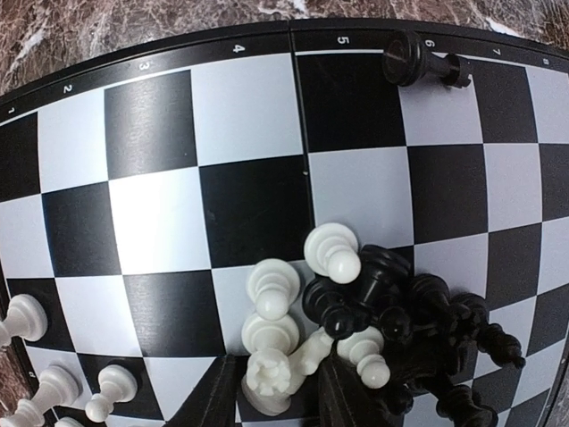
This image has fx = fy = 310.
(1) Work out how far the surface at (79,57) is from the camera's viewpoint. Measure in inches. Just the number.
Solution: 3.9
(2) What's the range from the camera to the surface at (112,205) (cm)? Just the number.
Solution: 8.8
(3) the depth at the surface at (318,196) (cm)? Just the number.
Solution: 9.0
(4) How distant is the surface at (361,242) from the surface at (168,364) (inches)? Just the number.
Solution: 3.1
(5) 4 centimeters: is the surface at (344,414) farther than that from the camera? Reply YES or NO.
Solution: YES
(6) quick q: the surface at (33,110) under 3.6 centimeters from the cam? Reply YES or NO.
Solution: NO
